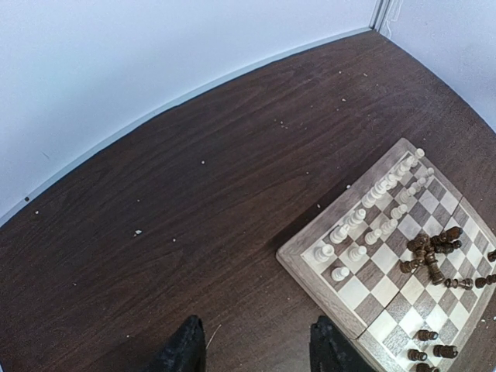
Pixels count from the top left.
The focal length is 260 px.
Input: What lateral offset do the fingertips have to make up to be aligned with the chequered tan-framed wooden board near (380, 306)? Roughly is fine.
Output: 15 cm to the right
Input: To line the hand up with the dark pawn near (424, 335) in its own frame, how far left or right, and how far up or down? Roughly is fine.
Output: 21 cm to the right / 17 cm down
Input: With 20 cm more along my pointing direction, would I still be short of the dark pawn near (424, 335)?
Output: nope
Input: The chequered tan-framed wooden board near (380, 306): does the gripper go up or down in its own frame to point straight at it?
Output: down
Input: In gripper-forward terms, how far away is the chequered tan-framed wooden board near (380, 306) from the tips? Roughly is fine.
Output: 13 cm
